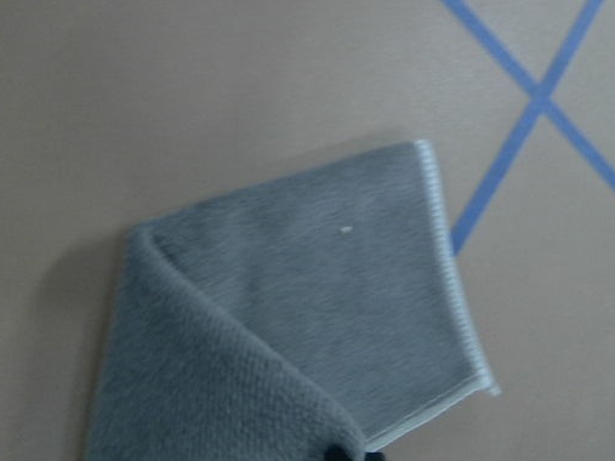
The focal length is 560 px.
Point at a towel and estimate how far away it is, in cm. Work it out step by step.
Location: (292, 324)
Opposite edges: (100, 378), (460, 283)
Apparent span = sqrt((460 - 100)^2 + (378 - 283)^2) = 372 px
Physical span: about 16.2 cm
Distance from the camera = focal length * physical span / apparent span = 560 * 16.2 / 372 = 24.4 cm
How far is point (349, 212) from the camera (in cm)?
24.6
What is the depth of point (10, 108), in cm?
19.9
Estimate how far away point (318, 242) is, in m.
0.238
